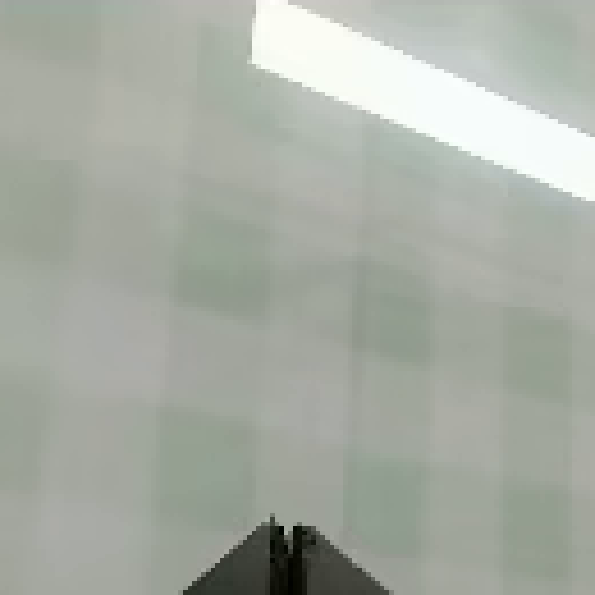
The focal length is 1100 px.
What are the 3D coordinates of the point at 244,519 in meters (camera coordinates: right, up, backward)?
(-0.019, -0.079, -0.386)

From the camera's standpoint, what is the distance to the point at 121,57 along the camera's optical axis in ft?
1.364

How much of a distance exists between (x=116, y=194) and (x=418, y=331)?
135 millimetres

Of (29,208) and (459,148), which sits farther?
(459,148)

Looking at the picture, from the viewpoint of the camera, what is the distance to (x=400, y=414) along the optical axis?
434 millimetres

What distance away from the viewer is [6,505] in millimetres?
346

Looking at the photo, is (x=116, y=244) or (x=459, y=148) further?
(x=459, y=148)

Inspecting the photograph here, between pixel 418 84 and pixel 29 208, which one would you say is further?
pixel 418 84

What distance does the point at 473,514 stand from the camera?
43.7 centimetres

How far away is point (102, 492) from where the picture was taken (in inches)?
14.31

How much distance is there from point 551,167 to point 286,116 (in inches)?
5.53

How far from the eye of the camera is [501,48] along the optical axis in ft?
1.701

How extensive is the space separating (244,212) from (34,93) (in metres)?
0.087

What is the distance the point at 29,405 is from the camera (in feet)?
1.181

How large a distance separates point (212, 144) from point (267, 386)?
95 millimetres

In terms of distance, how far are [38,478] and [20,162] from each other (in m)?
0.110

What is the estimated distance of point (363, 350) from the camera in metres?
0.434

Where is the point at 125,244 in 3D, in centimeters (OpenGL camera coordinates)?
(-6.1, 1.9, -39.5)

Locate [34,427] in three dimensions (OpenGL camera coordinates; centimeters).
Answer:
(-8.6, -4.3, -35.9)

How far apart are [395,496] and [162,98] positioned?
17.5 centimetres

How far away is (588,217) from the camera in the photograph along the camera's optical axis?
20.43 inches
